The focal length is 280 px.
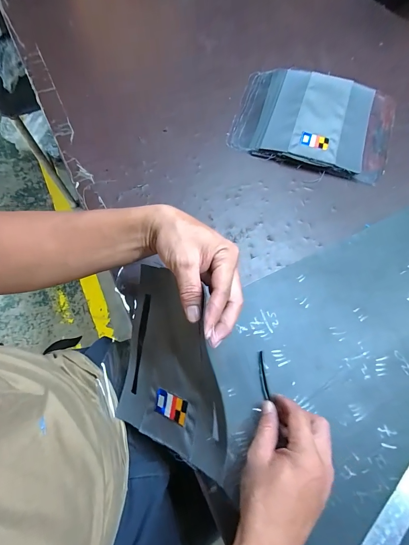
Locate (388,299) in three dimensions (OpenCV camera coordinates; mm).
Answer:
(268, 40, 416)

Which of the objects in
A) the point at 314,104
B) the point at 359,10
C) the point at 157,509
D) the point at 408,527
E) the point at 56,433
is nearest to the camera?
the point at 56,433

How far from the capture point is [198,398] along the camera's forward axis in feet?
1.08

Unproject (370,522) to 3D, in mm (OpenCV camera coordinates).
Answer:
(182, 275, 306)

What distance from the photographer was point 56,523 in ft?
0.73

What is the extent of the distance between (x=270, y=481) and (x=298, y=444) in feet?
0.14

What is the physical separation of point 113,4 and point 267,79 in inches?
25.16

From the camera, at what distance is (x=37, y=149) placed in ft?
3.61

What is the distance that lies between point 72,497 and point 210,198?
423mm

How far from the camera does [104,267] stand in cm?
34.6

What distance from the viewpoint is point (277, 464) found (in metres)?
0.27

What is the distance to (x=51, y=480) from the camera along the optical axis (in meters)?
0.23

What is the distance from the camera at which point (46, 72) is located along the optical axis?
62.4cm

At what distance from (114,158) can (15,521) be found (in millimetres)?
506

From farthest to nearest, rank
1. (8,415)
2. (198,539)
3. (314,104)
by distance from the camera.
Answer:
(314,104) > (198,539) > (8,415)

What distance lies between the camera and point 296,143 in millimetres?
514

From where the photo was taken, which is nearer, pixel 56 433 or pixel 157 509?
pixel 56 433

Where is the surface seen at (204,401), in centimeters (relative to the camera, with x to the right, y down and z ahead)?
(0.0, 15.3, 32.9)

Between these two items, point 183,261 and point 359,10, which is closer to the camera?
point 183,261

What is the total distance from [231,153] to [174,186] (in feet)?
0.40

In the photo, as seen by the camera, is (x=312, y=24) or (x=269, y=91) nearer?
(x=269, y=91)

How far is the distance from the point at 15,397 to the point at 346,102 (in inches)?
27.29

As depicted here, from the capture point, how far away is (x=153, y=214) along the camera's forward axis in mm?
308
